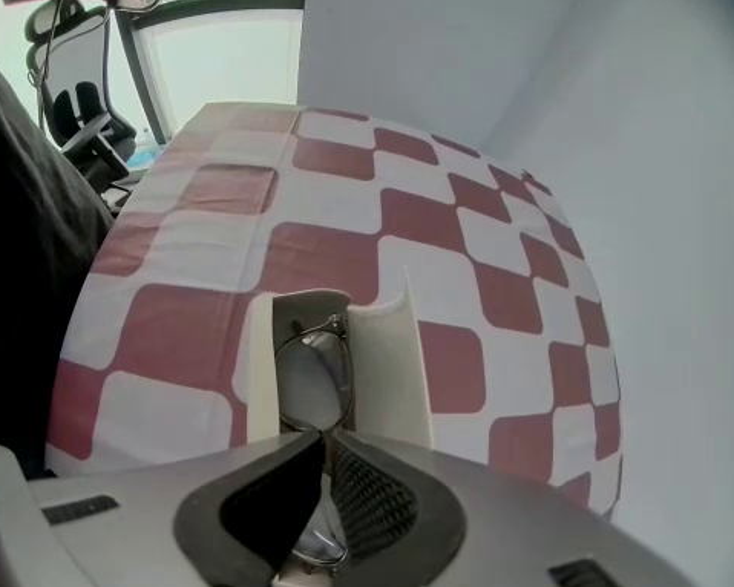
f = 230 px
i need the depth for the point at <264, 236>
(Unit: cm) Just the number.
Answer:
16.4
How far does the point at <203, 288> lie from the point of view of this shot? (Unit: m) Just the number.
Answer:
0.133
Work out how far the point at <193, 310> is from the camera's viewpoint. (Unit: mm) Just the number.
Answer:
125
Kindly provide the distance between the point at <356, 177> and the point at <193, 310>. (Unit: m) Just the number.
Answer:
0.191
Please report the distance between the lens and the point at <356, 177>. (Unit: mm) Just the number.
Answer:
222
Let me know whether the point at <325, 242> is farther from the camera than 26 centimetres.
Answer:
no
